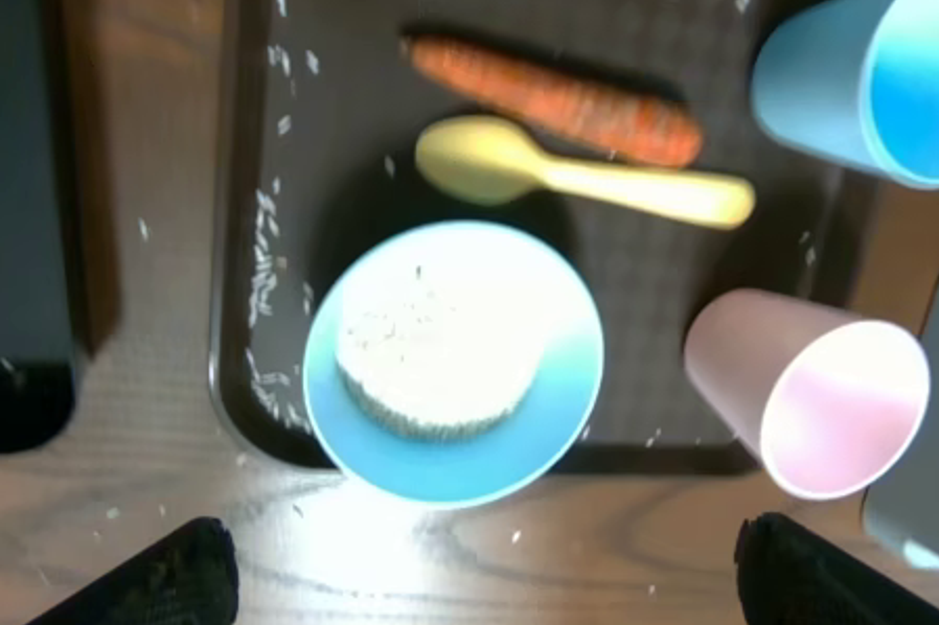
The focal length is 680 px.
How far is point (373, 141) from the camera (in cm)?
27.8
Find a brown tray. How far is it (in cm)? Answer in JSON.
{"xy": [659, 28], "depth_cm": 29.1}
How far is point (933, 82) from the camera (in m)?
0.27
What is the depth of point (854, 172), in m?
0.33
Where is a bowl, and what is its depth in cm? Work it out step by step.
Pixel: (446, 475)
Edges: (408, 497), (499, 226)
Size in the image = √((499 − 408)² + (497 − 226)²) = 286 px
True size ≈ 11.8 cm
Depth = focal length × true size / size in the image = 680 × 11.8 / 286 = 28.1 cm
